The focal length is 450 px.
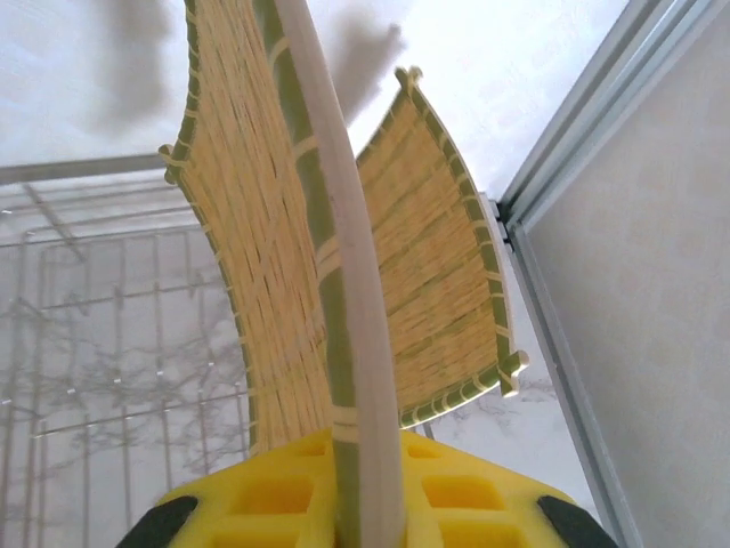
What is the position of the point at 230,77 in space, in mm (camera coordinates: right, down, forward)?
(-46, -69, 154)

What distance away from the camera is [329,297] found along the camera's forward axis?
6.1cm

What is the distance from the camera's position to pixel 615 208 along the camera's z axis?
1.349 feet

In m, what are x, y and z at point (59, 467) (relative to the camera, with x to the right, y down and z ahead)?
(-0.254, 0.158, 0.370)

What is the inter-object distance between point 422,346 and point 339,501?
235 millimetres

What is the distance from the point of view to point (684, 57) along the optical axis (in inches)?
12.74

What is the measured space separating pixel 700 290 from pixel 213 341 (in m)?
0.41

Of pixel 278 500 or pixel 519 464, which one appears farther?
pixel 519 464

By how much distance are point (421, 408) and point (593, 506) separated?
246 millimetres

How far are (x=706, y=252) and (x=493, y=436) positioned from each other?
23.1 cm

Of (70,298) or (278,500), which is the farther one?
(70,298)

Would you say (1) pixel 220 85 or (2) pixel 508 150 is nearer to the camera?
(1) pixel 220 85

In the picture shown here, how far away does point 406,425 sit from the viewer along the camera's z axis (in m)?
0.29

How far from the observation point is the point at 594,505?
406mm

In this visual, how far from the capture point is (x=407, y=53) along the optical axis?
326 millimetres

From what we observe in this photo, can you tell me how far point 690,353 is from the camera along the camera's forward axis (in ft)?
1.15

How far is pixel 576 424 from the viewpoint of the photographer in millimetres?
470
